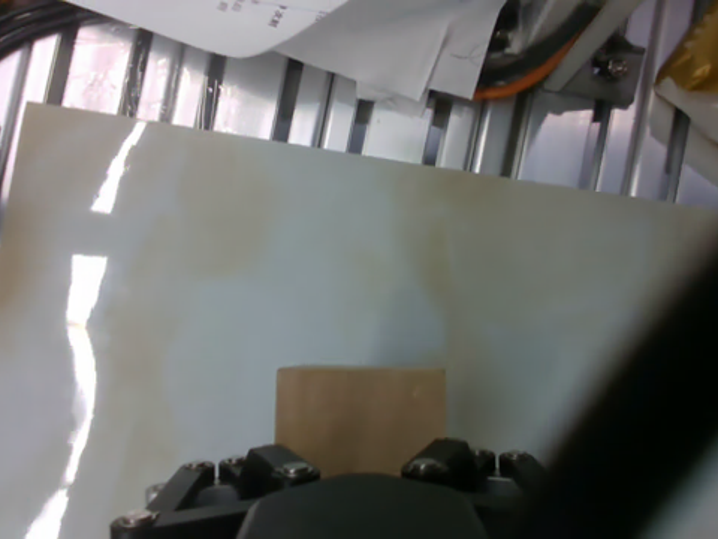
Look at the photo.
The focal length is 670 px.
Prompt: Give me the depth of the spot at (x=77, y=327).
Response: 0.353 metres.

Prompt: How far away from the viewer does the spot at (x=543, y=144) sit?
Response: Around 0.344 metres.

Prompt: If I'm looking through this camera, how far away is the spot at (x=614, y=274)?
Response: 0.339 metres or so.

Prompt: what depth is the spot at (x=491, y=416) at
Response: I'd say 0.339 metres.

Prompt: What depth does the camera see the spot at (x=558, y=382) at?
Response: Close to 0.338 metres.

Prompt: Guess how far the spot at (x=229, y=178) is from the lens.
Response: 0.351 metres or so.

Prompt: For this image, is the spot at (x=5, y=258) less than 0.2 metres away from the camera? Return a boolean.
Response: false

